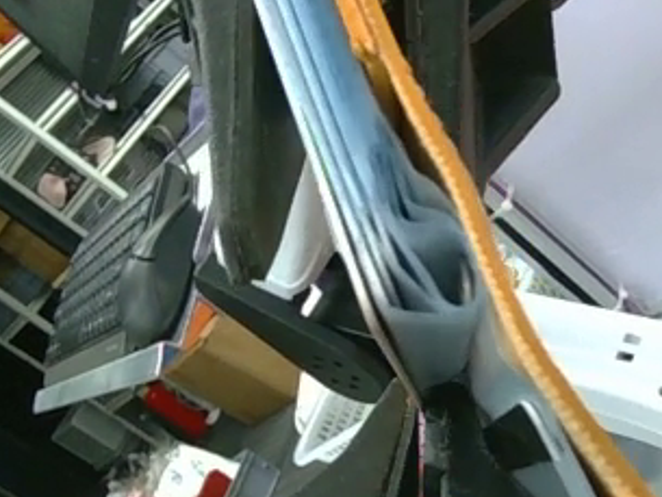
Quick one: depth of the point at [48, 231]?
It's roughly 179.3 inches from the lens.

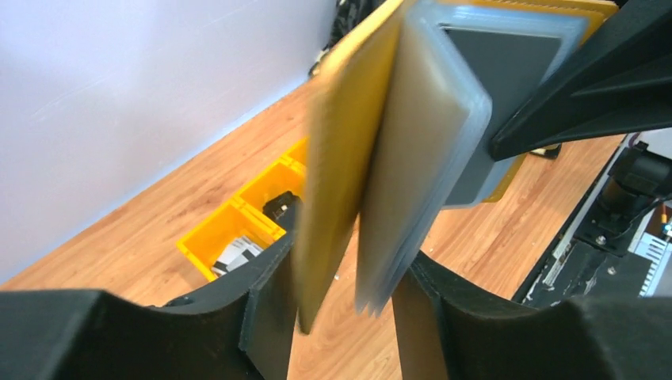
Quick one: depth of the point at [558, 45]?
It's roughly 4.9 inches from the lens.

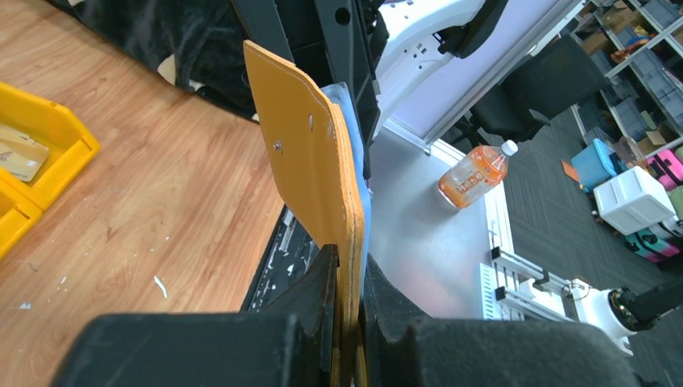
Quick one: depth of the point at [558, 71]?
It's roughly 87.8 inches from the lens.

